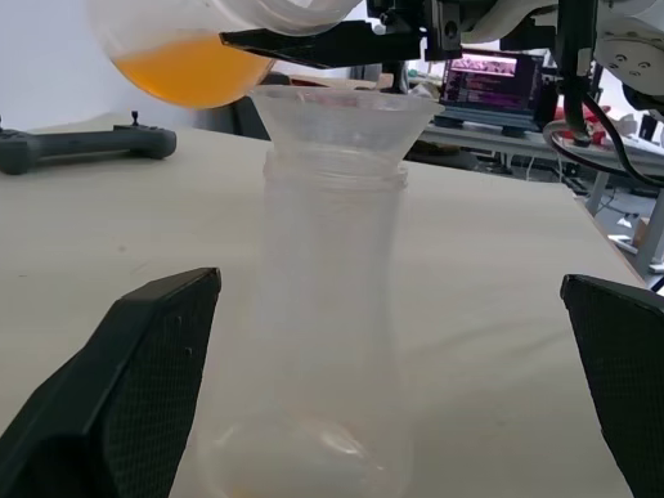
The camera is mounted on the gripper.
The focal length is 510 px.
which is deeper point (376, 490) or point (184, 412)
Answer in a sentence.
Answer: When point (376, 490) and point (184, 412) are compared by camera distance, the farther is point (376, 490).
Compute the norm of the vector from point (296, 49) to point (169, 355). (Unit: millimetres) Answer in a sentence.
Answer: The distance of point (296, 49) from point (169, 355) is about 155 millimetres.
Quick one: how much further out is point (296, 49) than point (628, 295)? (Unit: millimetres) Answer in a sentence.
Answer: The difference in camera distance, point (296, 49) minus point (628, 295), is 119 millimetres.
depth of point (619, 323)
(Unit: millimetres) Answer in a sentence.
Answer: Along the camera's viewing axis, point (619, 323) is 80 millimetres out.
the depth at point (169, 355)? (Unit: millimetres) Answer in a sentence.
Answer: The distance from the camera to point (169, 355) is 75 millimetres.
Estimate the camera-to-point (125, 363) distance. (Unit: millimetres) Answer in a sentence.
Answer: The z-distance from the camera to point (125, 363) is 64 millimetres.
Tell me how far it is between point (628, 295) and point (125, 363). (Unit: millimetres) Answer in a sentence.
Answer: In the real scene, point (628, 295) and point (125, 363) are separated by 76 millimetres, point to point.
